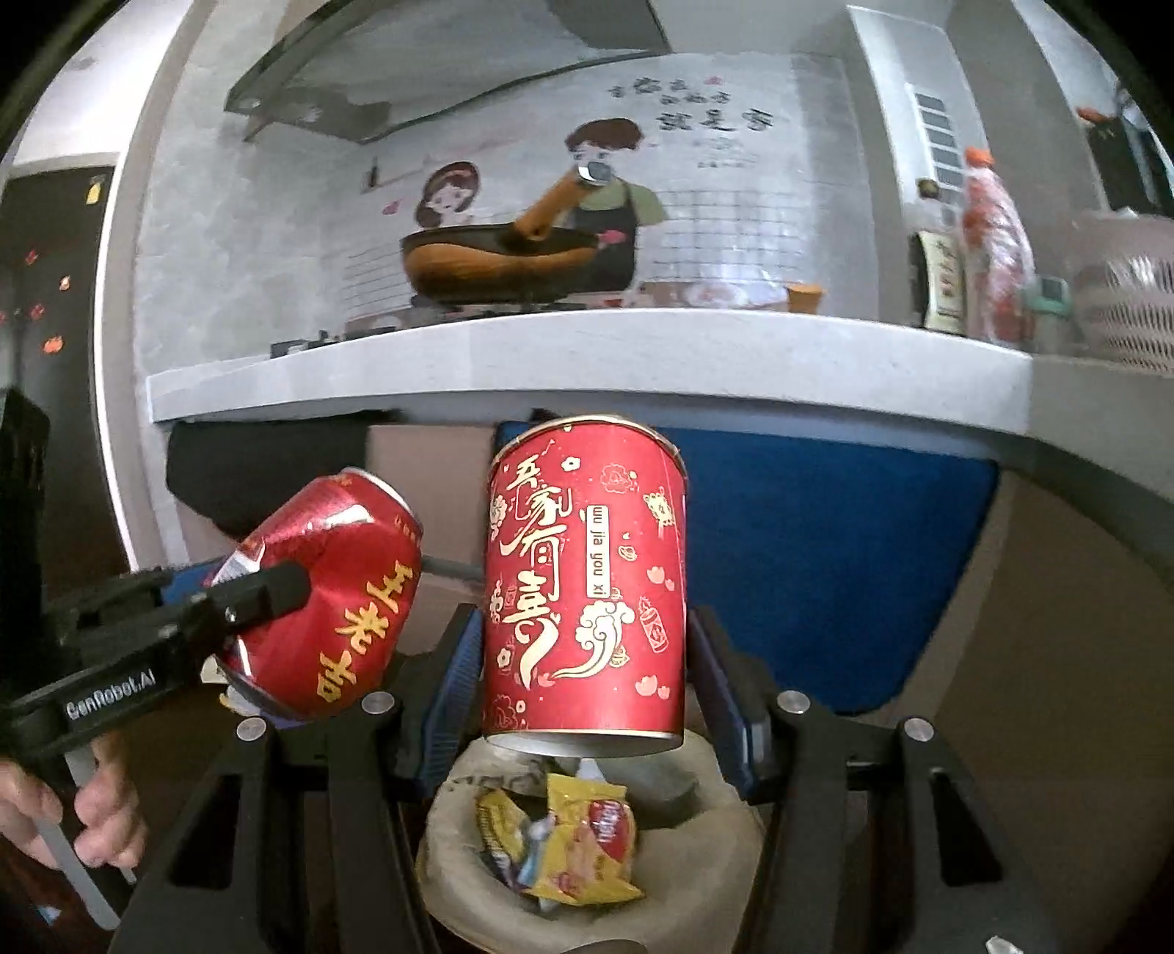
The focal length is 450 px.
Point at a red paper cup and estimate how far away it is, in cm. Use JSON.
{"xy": [588, 602], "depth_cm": 9.8}
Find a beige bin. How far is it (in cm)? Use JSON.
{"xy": [456, 830], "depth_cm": 24.4}
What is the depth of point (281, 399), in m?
0.412
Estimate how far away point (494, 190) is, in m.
0.837
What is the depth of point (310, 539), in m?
0.151
